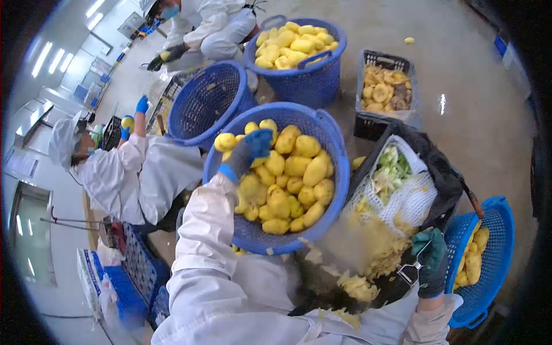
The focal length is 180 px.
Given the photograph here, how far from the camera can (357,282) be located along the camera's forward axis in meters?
0.387

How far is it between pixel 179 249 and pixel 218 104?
89.3 centimetres

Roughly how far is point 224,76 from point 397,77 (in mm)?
875

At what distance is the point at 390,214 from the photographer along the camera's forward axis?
0.442 meters

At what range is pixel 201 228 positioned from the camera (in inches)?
11.57

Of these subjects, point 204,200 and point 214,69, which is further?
point 214,69

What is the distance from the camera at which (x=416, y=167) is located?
1.357ft

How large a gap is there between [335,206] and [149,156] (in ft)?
2.405

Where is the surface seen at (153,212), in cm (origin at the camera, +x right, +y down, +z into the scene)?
(-59.8, 17.7, 69.7)

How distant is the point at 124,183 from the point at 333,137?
2.689ft

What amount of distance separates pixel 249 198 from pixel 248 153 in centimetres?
23.9

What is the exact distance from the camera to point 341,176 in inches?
16.72

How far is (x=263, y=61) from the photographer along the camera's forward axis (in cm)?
59.4

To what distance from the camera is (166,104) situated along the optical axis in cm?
101.0

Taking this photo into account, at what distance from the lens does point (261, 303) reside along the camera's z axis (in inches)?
13.22

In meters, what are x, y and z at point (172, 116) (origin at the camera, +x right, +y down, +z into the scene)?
(-0.525, -0.304, 0.752)

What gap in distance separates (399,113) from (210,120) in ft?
3.202

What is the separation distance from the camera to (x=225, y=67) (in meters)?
0.740

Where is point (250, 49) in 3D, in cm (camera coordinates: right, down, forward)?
(-11.5, -58.2, 65.5)
